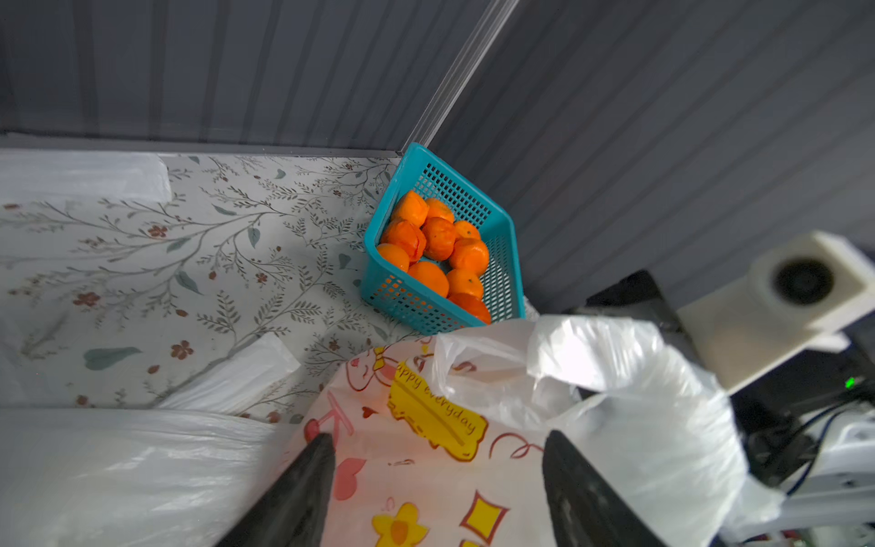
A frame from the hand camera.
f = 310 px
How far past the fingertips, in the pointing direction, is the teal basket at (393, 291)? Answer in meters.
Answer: 0.278 m.
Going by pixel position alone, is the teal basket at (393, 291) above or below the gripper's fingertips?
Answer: In the frame, the teal basket at (393, 291) is above the gripper's fingertips.
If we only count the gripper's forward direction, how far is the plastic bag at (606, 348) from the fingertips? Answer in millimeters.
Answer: That'd be 54 mm.
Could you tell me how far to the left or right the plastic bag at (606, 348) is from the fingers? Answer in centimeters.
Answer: 8.2 cm to the right, more or less.
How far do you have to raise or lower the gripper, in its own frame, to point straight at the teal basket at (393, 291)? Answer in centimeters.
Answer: The gripper should go 10.9 cm down.
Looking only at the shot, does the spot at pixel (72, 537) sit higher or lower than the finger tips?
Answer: The spot at pixel (72, 537) is lower in the shot.
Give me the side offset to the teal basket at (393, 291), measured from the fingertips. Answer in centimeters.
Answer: It's 5.5 cm to the left.
